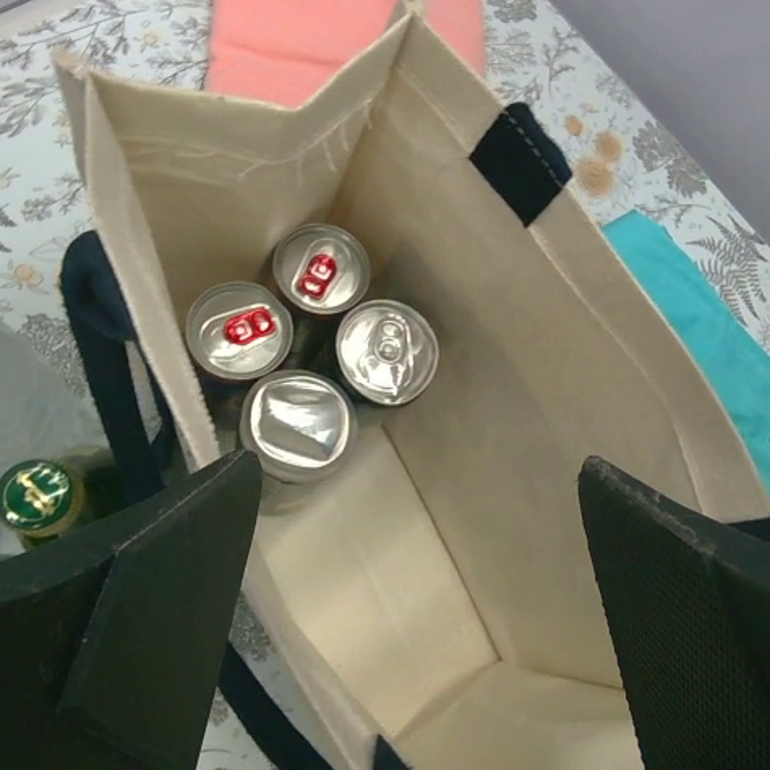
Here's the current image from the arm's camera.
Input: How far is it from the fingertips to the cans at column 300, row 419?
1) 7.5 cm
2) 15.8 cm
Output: 2) 15.8 cm
